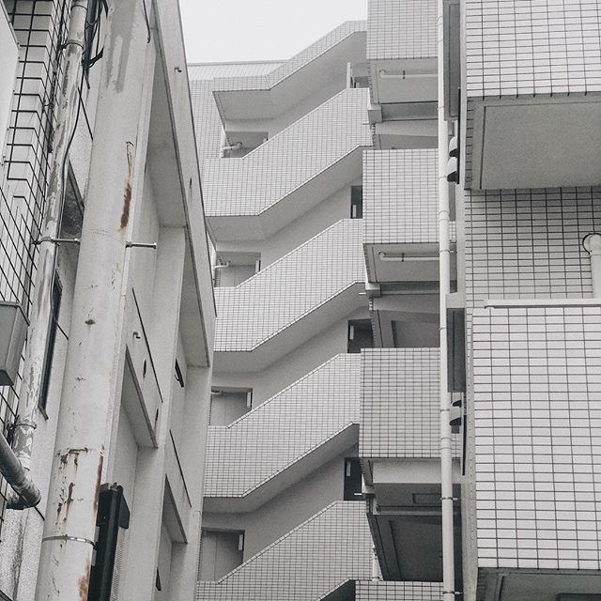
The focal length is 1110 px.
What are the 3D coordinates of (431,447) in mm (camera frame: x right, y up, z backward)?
(1710, -1918, -14461)

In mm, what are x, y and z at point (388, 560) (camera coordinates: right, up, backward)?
(1445, -4274, -18234)

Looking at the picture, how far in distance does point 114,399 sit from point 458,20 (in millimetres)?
6244

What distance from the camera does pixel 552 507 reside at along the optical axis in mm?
8523

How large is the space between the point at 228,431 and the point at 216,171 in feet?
21.3

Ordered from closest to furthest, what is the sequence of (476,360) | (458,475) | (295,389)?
(476,360), (458,475), (295,389)

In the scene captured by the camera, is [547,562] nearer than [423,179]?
Yes

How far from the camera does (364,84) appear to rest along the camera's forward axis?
27297 mm

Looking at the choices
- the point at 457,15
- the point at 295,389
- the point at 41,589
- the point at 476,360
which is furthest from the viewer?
the point at 295,389

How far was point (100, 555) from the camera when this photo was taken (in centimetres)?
473

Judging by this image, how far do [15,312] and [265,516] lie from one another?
18.6 meters

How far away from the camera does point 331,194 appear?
25.8 meters

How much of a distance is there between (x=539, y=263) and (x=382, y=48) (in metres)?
9.43

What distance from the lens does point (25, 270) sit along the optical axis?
22.8 feet

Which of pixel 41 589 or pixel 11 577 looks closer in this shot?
pixel 41 589

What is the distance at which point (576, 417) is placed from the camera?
346 inches

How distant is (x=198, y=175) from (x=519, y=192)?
542 centimetres

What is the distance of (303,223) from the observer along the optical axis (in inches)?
1016

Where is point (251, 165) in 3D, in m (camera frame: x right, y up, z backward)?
(-1.12, 3.06, -25.14)

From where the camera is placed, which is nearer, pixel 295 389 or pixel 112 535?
pixel 112 535

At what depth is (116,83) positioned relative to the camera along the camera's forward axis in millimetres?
5445

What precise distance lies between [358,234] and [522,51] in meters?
13.3

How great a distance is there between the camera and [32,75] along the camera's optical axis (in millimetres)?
7340
